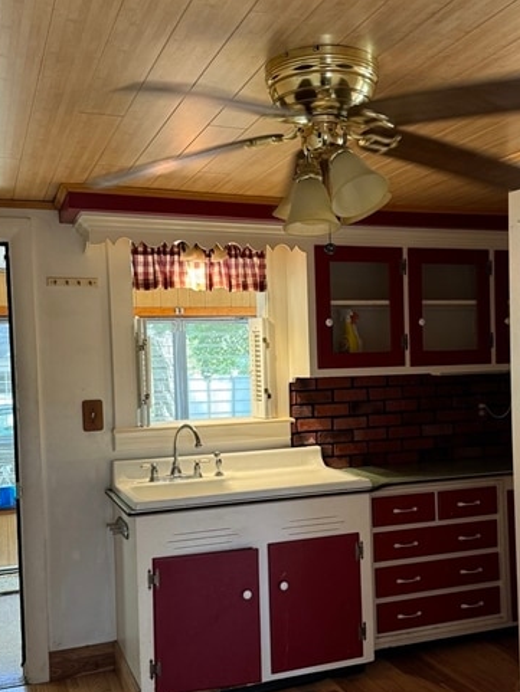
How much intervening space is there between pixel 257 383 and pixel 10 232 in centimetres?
138

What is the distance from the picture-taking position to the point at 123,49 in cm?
172

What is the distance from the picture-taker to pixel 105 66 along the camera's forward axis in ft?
5.97

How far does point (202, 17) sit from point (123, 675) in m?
2.75

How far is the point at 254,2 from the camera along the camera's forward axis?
4.91ft

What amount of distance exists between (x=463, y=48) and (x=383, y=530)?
222cm

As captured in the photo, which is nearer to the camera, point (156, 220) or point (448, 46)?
point (448, 46)

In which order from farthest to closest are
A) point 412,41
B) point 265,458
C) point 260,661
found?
1. point 265,458
2. point 260,661
3. point 412,41

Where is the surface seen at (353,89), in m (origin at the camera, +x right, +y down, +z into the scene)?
(0.22, -0.60, 1.75)

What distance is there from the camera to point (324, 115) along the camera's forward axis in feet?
5.61

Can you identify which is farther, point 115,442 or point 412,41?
point 115,442

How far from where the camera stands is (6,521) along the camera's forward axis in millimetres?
5251

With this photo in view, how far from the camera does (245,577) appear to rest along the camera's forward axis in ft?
9.74

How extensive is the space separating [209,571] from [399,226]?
1.91 metres

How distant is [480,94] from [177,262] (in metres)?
2.27

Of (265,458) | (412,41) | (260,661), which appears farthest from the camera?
(265,458)

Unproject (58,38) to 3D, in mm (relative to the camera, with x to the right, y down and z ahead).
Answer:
(-432, -662, 1652)

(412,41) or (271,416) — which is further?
(271,416)

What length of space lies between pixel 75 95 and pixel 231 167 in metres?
0.83

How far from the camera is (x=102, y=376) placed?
3.45 metres

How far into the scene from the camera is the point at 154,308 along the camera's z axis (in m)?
3.94

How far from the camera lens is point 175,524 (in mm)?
2906

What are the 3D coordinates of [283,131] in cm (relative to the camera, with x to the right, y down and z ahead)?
(7, -64, 223)
